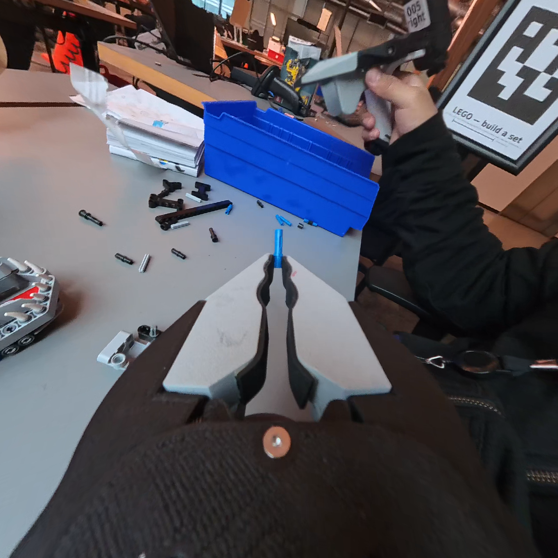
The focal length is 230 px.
point (x=28, y=82)/point (x=480, y=184) closer to camera ... point (x=28, y=82)
closer to viewer point (x=91, y=73) vs point (x=122, y=383) ... point (x=122, y=383)
point (x=199, y=276) depth from viewpoint ... 24.1 centimeters
point (x=148, y=393) depth (from camera) ... 6.3 centimeters
